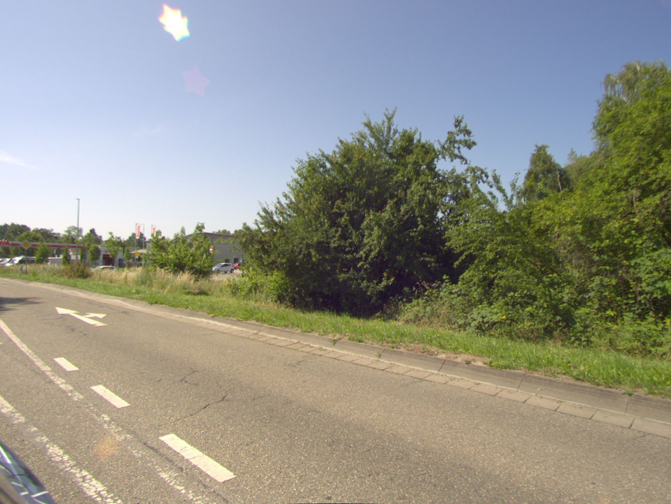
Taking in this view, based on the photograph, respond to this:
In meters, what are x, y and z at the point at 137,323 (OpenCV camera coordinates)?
(-4.90, 1.71, 10.37)

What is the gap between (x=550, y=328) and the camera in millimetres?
7516

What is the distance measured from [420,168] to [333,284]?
409 centimetres

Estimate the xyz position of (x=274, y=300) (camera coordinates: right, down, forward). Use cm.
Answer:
(-199, 152, 1369)

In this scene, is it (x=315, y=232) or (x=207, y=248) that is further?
(x=207, y=248)

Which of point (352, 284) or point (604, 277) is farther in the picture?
point (352, 284)

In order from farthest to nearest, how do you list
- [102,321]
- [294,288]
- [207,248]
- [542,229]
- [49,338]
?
[207,248]
[294,288]
[102,321]
[542,229]
[49,338]

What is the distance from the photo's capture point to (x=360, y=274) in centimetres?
1230

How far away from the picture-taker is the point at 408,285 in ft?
39.4

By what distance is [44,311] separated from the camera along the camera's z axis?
43.8ft

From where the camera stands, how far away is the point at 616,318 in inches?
348

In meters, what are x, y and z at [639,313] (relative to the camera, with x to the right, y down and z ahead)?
(5.54, 1.08, 7.60)

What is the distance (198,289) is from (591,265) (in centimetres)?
2193

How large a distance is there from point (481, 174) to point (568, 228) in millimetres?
2952

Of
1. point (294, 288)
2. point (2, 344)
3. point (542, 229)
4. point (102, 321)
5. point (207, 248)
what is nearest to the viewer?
point (2, 344)

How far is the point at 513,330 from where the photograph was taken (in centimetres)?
849

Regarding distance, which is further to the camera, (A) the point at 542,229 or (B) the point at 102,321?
(B) the point at 102,321

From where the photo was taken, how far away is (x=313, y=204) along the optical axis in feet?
39.9

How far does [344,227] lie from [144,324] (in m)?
5.51

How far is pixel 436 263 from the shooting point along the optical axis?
11.4m

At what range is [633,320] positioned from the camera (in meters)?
7.58

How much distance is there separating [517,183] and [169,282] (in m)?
19.8

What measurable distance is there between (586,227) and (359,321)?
613 centimetres
